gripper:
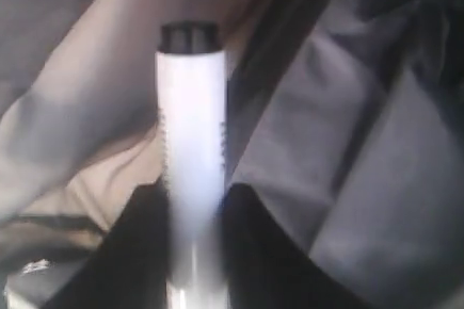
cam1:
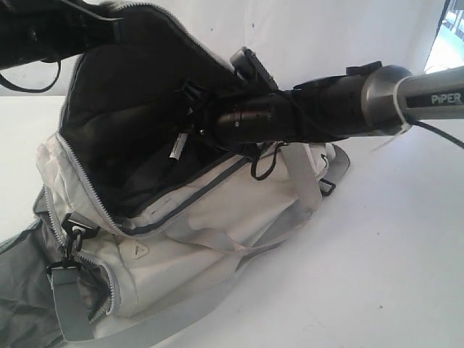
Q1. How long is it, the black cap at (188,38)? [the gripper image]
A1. 1.2 centimetres.

